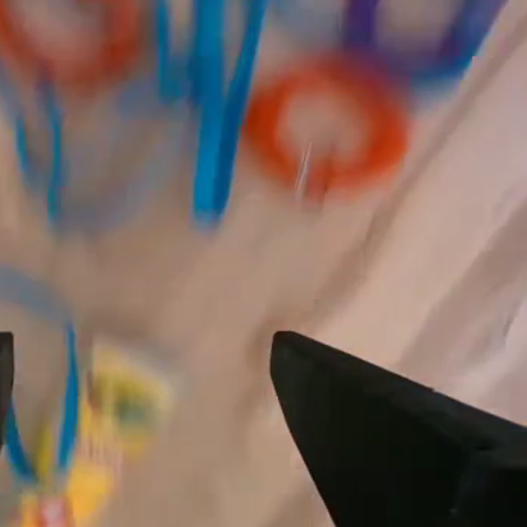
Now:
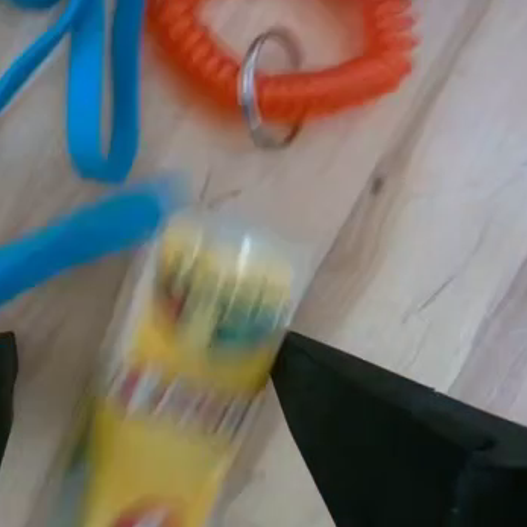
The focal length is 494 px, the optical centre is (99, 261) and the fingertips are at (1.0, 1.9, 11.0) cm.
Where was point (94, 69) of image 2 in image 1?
[211, 155]
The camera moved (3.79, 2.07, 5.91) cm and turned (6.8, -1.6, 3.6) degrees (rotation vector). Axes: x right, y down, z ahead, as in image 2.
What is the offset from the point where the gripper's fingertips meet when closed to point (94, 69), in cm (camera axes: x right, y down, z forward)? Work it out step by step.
Same point in image 1: (211, 155)
Lens distortion: small
Without the rotation = (211, 155) rotated by (-6.8, 1.6, -3.6) degrees = (218, 207)
Disparity in y = 207 − 69 = 138 px
Pixels from centre = 207 − 261 = -54 px
Depth = (focal length × move down − pixels from centre × move ahead) ÷ disparity = (494 × 2.07 − (-54) × 5.91) ÷ 138 = (1022.58 − (-319.14)) ÷ 138 = 1341.72 ÷ 138 = 9.7 cm
Right of the camera = (x − centre x) × depth ÷ focal length = (94 − 99) × 9.7 ÷ 494 = -0.1 cm
Down from the camera = (y − centre y) × depth ÷ focal length = (69 − 261) × 9.7 ÷ 494 = -3.8 cm
From the fingertips = (right, down, depth) − fingertips = (-0.1, -3.8, 9.7) − (1.0, 1.9, 11.0) = (-1.1, -5.7, -1.3) cm
Between the fingers? no
